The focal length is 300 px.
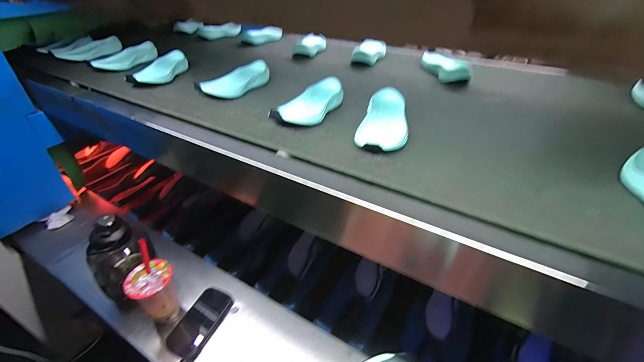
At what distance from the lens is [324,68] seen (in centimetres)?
86.2

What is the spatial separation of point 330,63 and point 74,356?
4.986 ft

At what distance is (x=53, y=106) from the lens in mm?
758

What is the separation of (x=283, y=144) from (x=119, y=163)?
3.654ft

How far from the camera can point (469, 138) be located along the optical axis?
55.0 cm

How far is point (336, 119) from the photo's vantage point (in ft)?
1.95

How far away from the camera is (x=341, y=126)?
1.851 ft

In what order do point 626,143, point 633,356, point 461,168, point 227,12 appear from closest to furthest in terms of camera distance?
1. point 461,168
2. point 626,143
3. point 633,356
4. point 227,12

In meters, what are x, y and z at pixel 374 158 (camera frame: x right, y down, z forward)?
(0.083, -0.036, 0.483)

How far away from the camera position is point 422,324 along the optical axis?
0.74 m

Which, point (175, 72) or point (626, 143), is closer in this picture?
point (626, 143)

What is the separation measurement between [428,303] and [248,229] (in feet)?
1.80

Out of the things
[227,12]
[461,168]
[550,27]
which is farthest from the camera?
[227,12]

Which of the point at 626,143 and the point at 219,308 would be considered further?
the point at 219,308

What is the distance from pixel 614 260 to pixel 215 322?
0.71m

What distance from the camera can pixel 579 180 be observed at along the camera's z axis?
0.46 m

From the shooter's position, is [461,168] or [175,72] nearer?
[461,168]

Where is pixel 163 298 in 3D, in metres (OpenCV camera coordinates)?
(-0.368, 0.271, 0.684)

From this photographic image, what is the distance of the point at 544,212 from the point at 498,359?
46.4cm

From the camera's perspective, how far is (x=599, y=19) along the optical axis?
12.2 centimetres

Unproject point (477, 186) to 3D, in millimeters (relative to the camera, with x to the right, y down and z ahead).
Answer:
(219, 7, 429)

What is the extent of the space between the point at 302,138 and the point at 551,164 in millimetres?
408

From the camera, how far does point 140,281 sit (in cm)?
61.3
